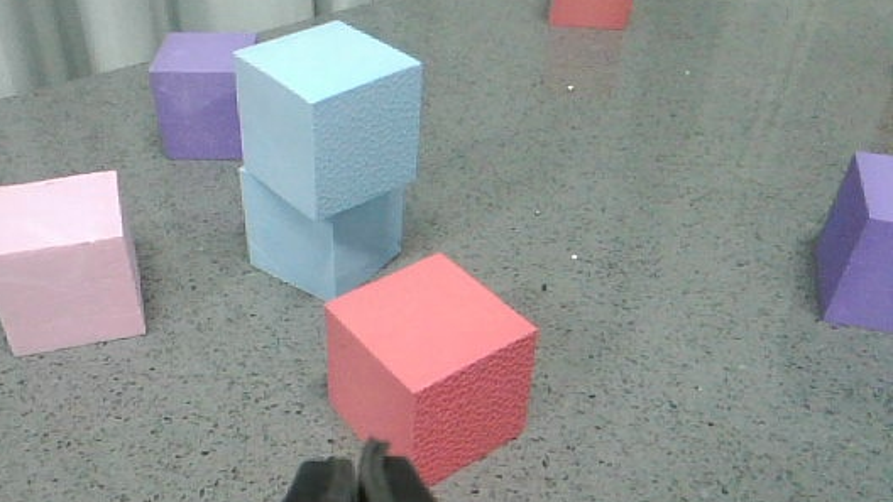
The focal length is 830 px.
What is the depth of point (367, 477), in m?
0.11
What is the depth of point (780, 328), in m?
0.40
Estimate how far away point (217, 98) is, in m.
0.51
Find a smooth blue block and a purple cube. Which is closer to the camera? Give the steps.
Smooth blue block: pixel (330, 97), depth ≈ 33.7 cm
Purple cube: pixel (191, 71), depth ≈ 49.9 cm
Comparison: 33.7 < 49.9
Closer: smooth blue block
